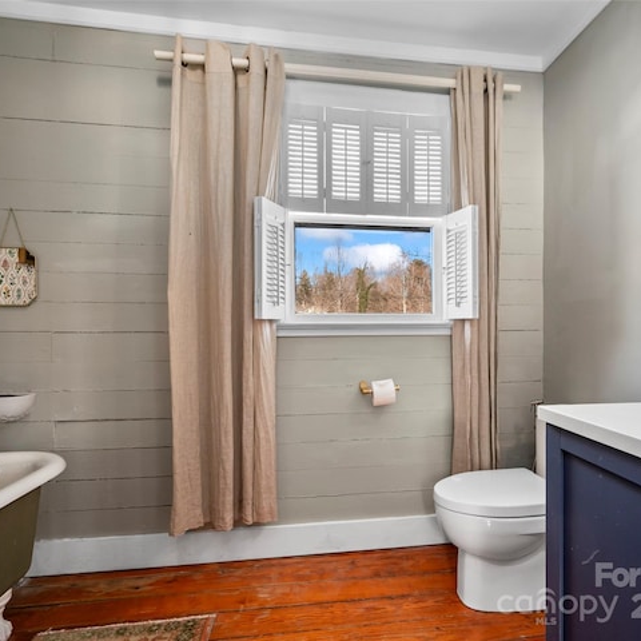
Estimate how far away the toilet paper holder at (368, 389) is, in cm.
203.5
